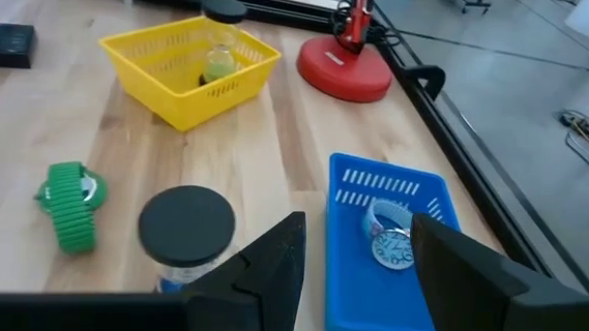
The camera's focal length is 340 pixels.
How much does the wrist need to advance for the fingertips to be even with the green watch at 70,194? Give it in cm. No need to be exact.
11
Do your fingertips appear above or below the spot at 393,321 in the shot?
above
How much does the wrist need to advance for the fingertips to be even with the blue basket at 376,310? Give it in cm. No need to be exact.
12
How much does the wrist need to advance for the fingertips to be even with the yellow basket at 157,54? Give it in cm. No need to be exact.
30
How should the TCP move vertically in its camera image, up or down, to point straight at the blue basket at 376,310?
down
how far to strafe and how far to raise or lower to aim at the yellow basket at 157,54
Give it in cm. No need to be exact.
20 left, 5 up
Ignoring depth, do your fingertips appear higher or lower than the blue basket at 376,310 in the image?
higher
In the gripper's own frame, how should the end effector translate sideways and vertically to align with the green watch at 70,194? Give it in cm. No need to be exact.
18 left, 4 down
